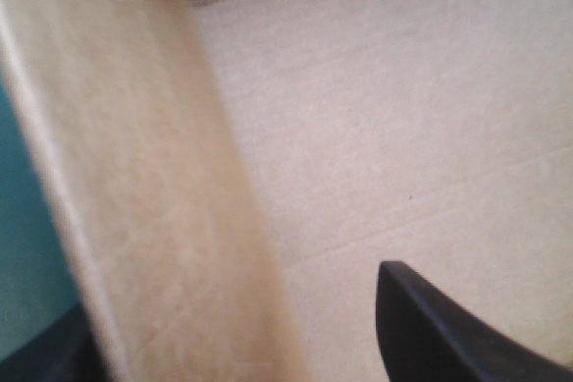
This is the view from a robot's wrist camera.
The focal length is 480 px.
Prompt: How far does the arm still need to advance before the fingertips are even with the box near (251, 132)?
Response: 7.8 cm

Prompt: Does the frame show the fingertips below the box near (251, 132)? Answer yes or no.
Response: yes

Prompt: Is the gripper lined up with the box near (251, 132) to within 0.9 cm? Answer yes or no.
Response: no

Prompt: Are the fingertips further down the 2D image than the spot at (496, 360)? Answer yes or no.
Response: no

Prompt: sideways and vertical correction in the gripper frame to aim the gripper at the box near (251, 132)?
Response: 0.2 cm left and 2.1 cm up

